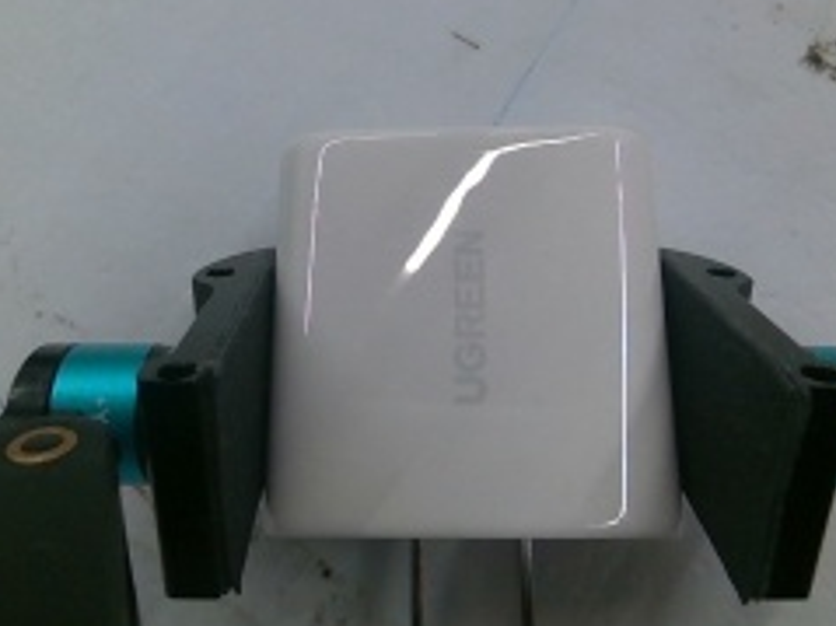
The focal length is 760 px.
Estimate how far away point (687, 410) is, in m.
0.080
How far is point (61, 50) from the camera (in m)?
0.132
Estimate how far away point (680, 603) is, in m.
0.104
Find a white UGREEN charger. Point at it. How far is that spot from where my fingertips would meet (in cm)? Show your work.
Where the fingertips would meet: pixel (460, 350), depth: about 11.4 cm
White UGREEN charger: pixel (473, 414), depth: about 7.7 cm
Forward = object depth - fingertip depth = 7.7 - 11.4 = -3.7 cm
Right of the fingertips: about -0.2 cm
Down from the fingertips: about 0.4 cm
Distance = sqrt(forward^2 + right^2 + down^2) = sqrt((-3.7)^2 + (-0.2)^2 + 0.4^2) = 3.7 cm
